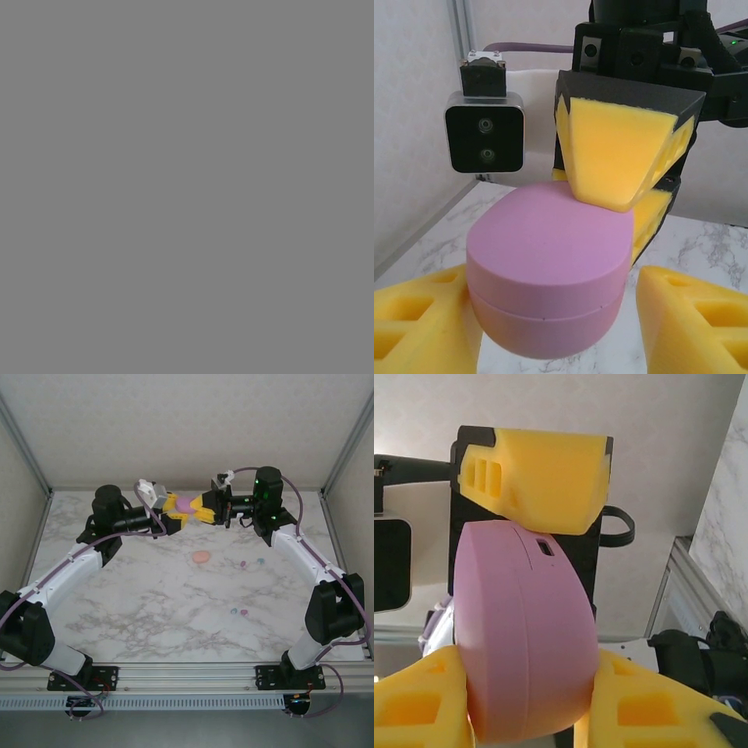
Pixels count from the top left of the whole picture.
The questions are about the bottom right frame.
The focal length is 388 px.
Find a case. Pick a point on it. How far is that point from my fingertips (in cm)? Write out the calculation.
Where the fingertips would meet: pixel (526, 669), depth ≈ 9.3 cm
Case: pixel (515, 618), depth ≈ 7.3 cm
Forward = object depth − fingertip depth = 7.3 − 9.3 = -2.0 cm
Right of the fingertips ≈ -0.2 cm
Down from the fingertips ≈ -1.7 cm
Total distance = √(forward² + right² + down²) = √((-2.0)² + (-0.2)² + (-1.7)²) = 2.6 cm
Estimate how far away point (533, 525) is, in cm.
10.2
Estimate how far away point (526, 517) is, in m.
0.103
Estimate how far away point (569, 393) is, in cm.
66.0
